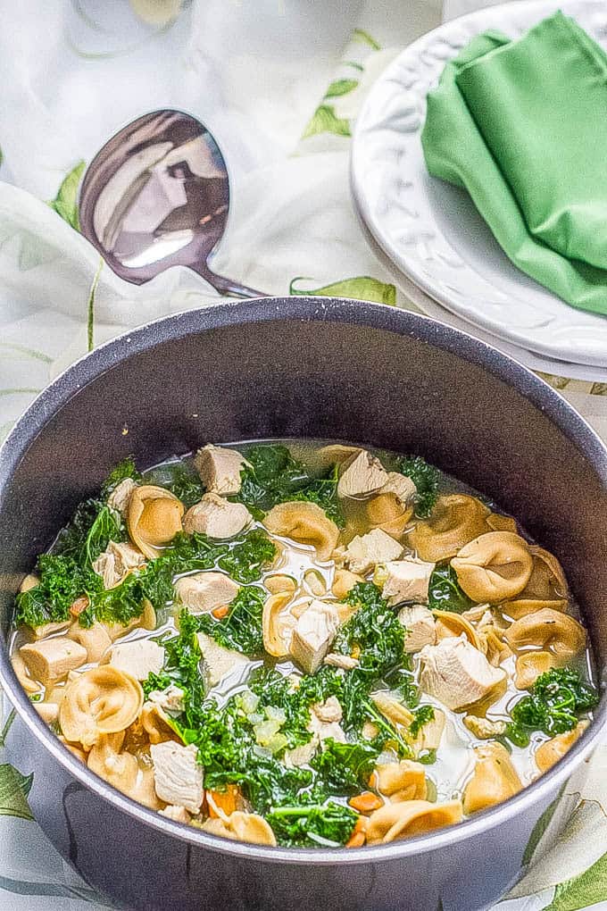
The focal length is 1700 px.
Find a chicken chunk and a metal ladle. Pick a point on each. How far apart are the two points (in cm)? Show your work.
Chicken chunk: pixel (458, 672), depth ≈ 67.3 cm
Metal ladle: pixel (159, 199), depth ≈ 90.7 cm
Difference in the image plane ≈ 26.1 cm
Depth difference = 90.7 - 67.3 = 23.4 cm
Distance = sqrt(difference in the image plane^2 + depth difference^2) = sqrt(26.1^2 + 23.4^2) = 35.1 cm
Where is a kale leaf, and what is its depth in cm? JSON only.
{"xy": [285, 482], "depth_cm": 76.7}
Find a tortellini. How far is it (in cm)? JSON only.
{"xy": [411, 819], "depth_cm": 62.2}
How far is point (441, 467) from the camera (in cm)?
78.2
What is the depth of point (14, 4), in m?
0.88
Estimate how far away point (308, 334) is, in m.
0.74
